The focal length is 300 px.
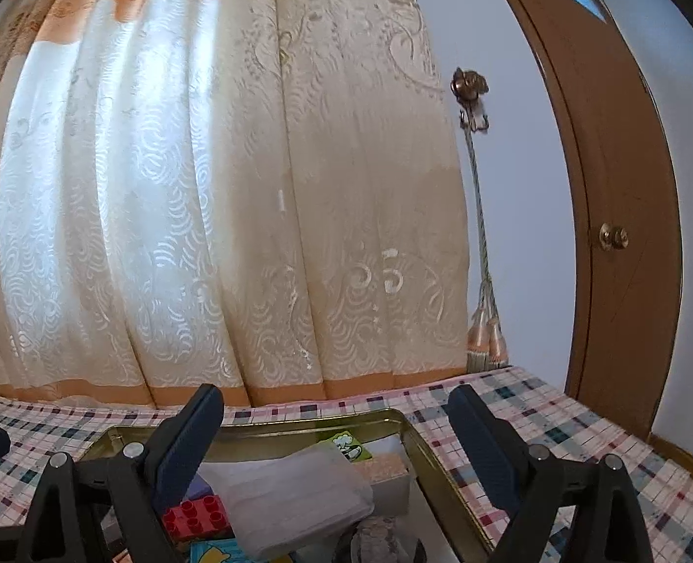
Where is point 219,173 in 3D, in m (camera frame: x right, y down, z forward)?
(-0.150, -0.132, 0.323)

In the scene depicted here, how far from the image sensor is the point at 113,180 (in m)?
0.289

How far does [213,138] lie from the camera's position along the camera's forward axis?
1.041 feet

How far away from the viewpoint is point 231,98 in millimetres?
308

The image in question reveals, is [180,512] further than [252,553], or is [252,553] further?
[180,512]

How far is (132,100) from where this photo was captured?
26.7 centimetres

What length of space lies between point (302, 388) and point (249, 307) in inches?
4.87

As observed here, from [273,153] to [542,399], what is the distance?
0.438m

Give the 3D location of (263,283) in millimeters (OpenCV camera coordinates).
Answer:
(-96, 2, 341)

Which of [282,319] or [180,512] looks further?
[282,319]

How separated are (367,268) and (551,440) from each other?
279mm

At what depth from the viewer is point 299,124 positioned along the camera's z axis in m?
0.310

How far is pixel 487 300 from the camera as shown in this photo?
1.449 feet

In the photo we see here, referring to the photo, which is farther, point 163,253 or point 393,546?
point 163,253

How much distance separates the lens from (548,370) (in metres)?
0.502

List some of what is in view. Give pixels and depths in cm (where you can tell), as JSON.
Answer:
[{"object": "translucent plastic case", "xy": [297, 498]}, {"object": "green card", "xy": [351, 446], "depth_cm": 21.1}, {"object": "pale box", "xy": [388, 478], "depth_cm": 16.5}]

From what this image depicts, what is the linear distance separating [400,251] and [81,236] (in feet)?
1.351

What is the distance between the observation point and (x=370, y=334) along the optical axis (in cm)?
36.2
